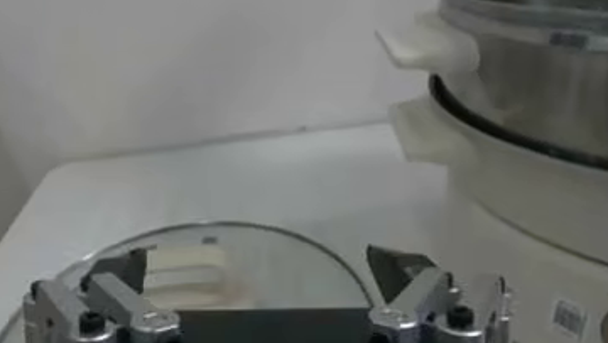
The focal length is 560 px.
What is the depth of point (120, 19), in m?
0.671
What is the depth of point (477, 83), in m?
0.310
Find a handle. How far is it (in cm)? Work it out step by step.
Location: (433, 46)
Endpoints: (380, 43), (475, 43)
Apparent span = 475 − 380 = 95 px
Physical span ≈ 5.7 cm
Depth = focal length × physical span ÷ apparent span = 560 × 5.7 ÷ 95 = 33.6 cm
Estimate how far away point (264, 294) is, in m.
0.433
